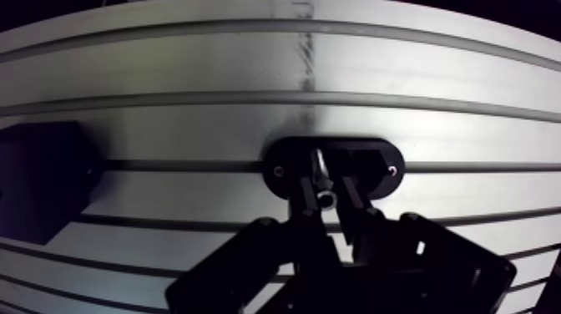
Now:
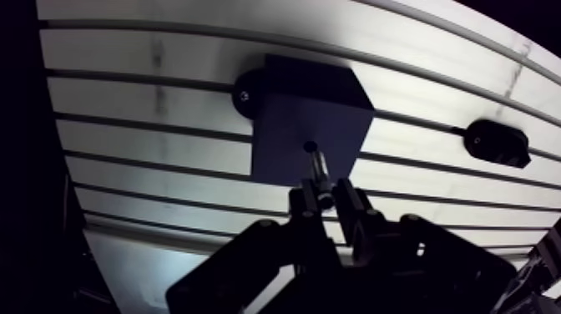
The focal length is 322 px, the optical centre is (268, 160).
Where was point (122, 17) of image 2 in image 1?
out of view
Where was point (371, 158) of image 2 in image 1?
[146, 225]
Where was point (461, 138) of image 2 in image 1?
[259, 176]
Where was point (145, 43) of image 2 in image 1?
out of view
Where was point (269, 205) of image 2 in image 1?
[79, 288]
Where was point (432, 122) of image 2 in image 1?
[205, 163]
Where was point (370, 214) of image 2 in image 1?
on the gripper
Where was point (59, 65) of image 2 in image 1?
out of view
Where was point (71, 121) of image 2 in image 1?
out of view
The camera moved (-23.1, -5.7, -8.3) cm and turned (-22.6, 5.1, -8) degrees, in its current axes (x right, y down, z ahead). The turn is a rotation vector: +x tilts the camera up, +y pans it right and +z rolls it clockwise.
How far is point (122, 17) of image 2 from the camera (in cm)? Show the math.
Same point in image 1: out of view, so can't triangulate
Depth by eye ≈ 22.4 cm
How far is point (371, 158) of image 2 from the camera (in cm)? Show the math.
Same point in image 1: (146, 225)
Lens distortion: too large to triangulate
Depth by eye ≈ 32.2 cm
